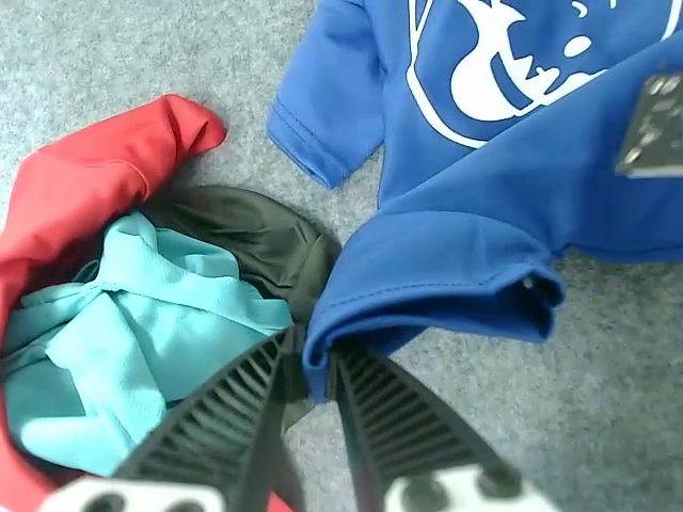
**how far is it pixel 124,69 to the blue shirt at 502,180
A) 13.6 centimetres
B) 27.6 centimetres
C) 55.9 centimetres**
B

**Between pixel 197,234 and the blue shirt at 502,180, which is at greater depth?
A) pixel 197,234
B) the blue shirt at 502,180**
A

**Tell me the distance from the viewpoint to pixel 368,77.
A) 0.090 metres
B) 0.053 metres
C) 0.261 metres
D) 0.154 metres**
C

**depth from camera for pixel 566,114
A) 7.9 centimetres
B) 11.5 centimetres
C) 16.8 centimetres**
C

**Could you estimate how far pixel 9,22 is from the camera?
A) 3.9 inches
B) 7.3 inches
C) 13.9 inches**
C

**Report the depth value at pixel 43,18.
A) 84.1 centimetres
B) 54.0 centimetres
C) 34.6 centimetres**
C

